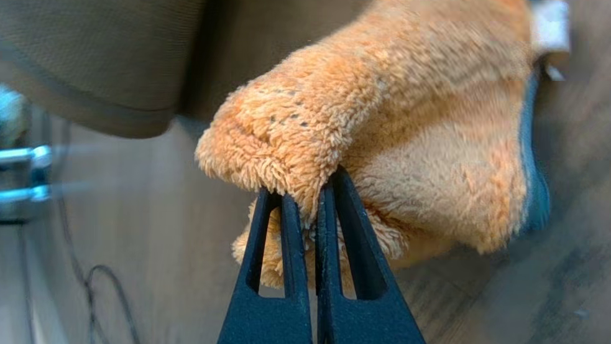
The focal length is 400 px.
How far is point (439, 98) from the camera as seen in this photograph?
141mm

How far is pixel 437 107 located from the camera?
142mm

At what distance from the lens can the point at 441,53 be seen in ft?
0.46

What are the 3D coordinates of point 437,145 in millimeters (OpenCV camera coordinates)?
(45, -9, 144)

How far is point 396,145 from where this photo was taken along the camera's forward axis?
0.14m

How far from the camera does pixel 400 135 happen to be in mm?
140

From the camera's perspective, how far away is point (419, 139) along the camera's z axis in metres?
0.14

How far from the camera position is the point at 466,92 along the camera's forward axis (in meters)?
0.14

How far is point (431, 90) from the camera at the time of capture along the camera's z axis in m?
0.14

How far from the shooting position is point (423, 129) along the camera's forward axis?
5.59 inches

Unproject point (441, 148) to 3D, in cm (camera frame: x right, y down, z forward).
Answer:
(4.6, -0.8, 14.4)
